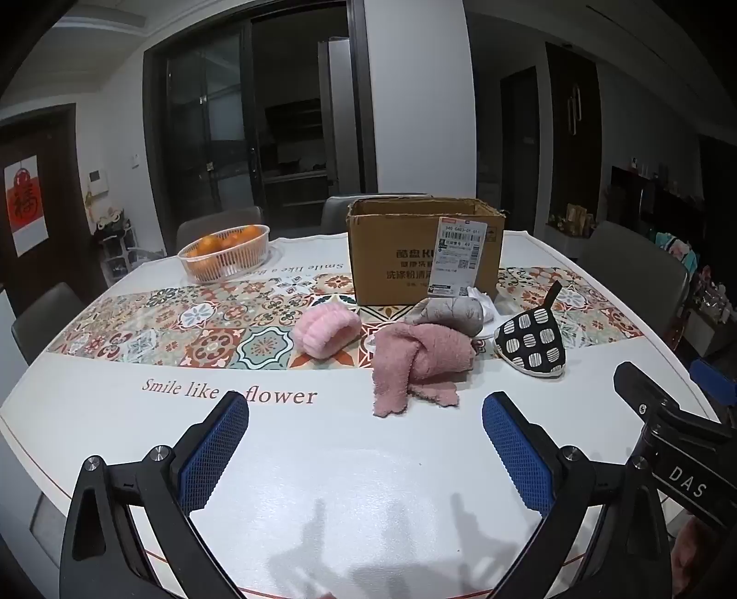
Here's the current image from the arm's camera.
range to the surface at x=504, y=92 (inches): 94.5
the crumpled dusty-pink terry towel near x=422, y=364 depth (from camera) (inches): 11.5
camera-to-surface at x=196, y=126 distance (inches): 51.9
the surface at x=302, y=532 range from camera (inches): 6.8
